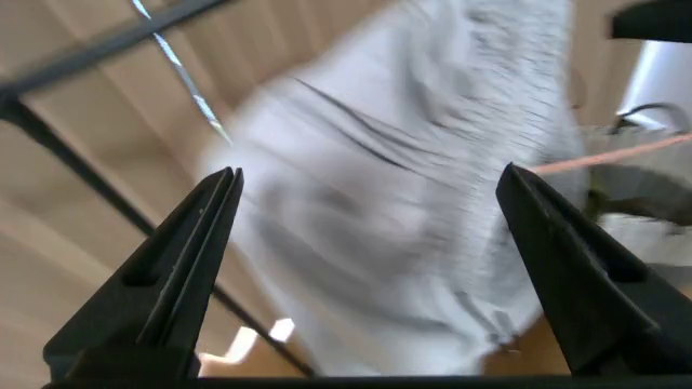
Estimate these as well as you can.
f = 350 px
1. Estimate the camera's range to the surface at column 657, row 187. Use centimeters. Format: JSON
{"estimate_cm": 87.2}
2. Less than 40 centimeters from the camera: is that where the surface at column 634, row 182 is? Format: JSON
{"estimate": false}
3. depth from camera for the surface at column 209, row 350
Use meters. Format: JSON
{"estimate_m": 1.141}
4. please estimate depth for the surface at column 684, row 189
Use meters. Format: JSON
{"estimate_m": 0.836}
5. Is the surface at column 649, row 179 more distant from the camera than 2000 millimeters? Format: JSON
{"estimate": false}
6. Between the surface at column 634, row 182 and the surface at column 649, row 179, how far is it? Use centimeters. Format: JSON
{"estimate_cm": 3.0}
